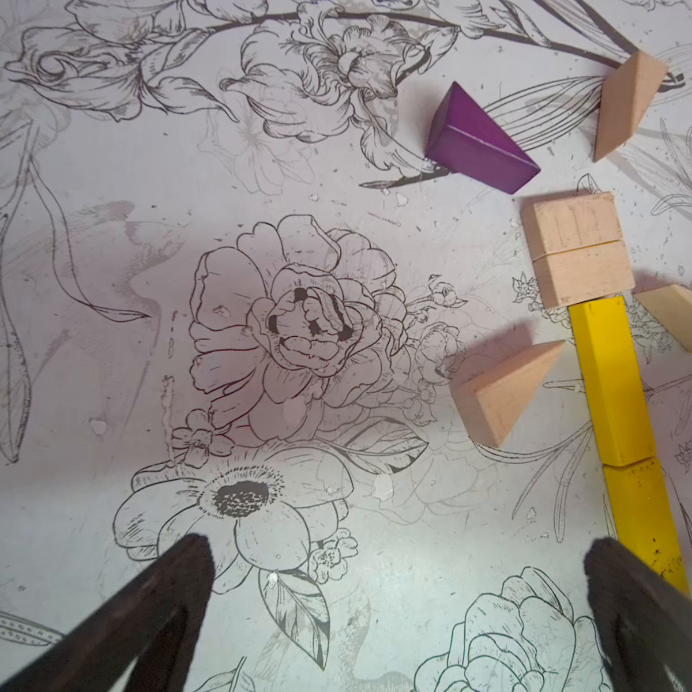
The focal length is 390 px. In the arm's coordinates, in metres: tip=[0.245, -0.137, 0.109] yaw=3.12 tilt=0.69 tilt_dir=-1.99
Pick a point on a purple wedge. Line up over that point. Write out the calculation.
Purple wedge: pixel (478, 146)
Where the gripper would land: (338, 483)
Error right in the picture: about 0.064 m
Error up in the picture: about 0.159 m
Picture right, in the arm's axes = (cos(yaw), sin(yaw)) = (cos(3.12), sin(3.12)) = (-1.000, 0.022)
Picture up, in the arm's axes = (-sin(yaw), cos(yaw)) = (-0.022, -1.000)
Move = error right * picture right + error up * picture up = 0.064 * (-1.000, 0.022) + 0.159 * (-0.022, -1.000) = (-0.067, -0.158) m
New position = tip + move = (0.245, -0.137) + (-0.067, -0.158) = (0.178, -0.295) m
Distance to move = sqrt((-0.067)^2 + (-0.158)^2) = 0.172 m
Already lined up (within 0.02 m)? 0.172 >= 0.02, so no
